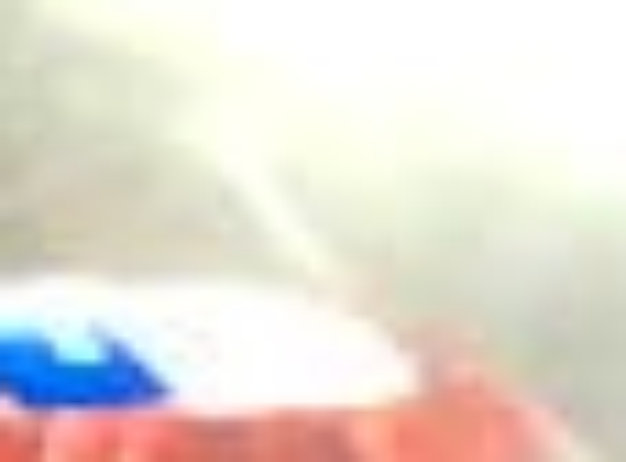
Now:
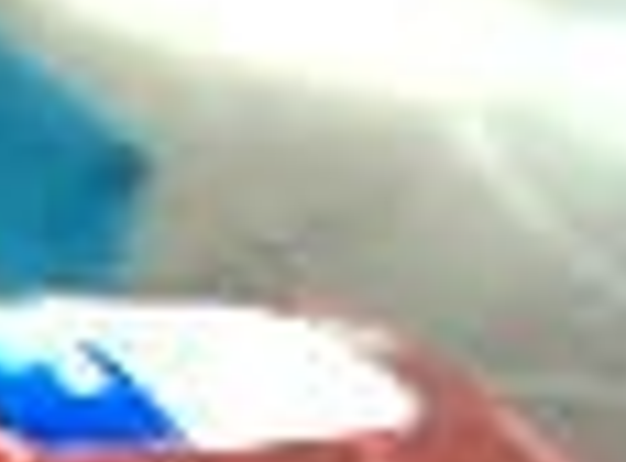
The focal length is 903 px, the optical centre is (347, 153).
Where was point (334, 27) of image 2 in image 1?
out of view
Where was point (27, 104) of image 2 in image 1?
out of view
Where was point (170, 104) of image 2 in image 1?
out of view
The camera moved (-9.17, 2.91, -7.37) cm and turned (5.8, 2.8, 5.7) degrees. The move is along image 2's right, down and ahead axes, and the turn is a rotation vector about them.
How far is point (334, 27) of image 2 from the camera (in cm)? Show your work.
In image 1: out of view, so can't triangulate
Depth ~ 30.9 cm
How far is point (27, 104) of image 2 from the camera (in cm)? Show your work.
In image 1: out of view, so can't triangulate
Depth ~ 26.4 cm
